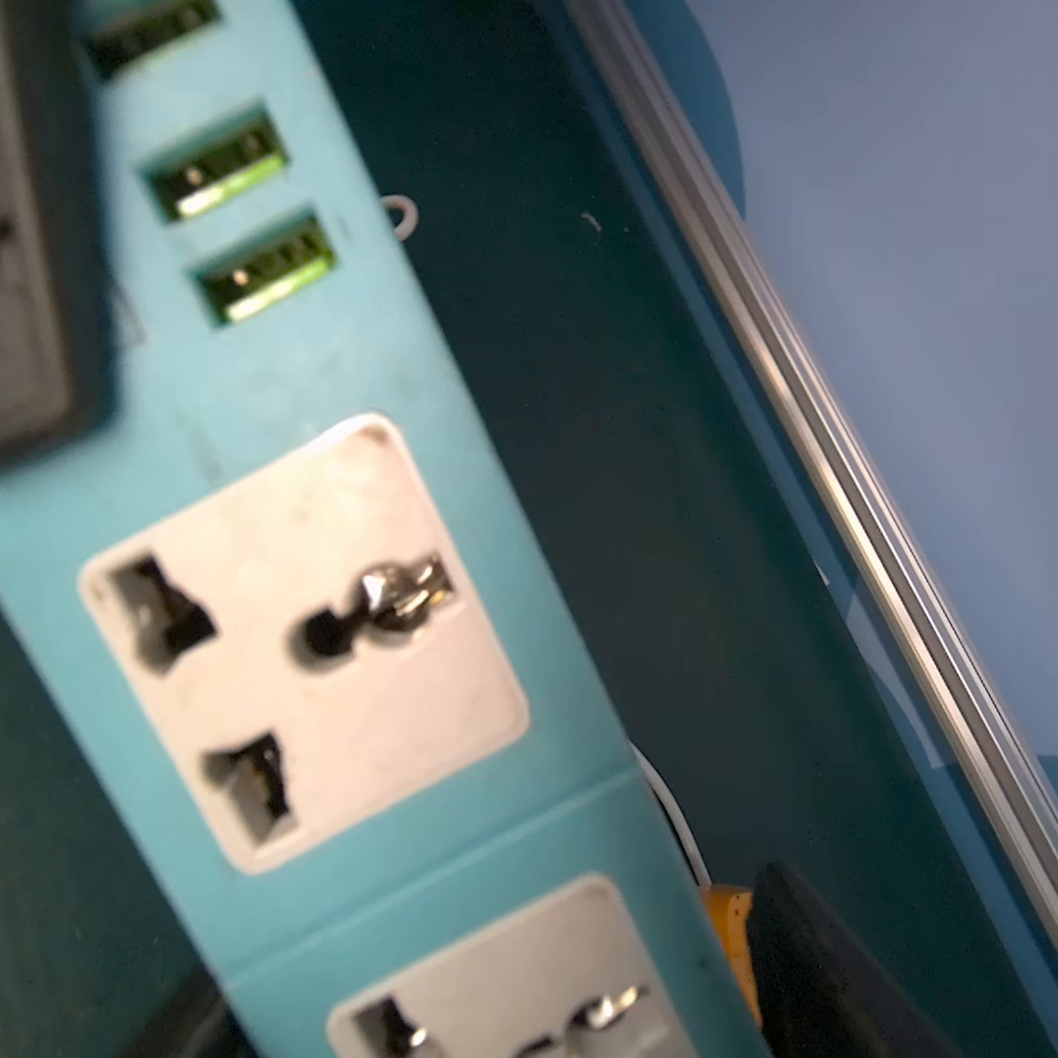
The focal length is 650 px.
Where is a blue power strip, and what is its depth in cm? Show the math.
Pixel: (307, 929)
Edge pixels: (94, 769), (544, 563)
Size in pixels = sqrt((544 - 94)^2 + (769 - 563)^2) = 495 px
True size ≈ 4.8 cm
Depth = focal length * true size / size in pixels = 650 * 4.8 / 495 = 6.3 cm
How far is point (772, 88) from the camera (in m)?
0.50
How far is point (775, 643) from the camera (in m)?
0.48
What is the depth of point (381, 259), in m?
0.06
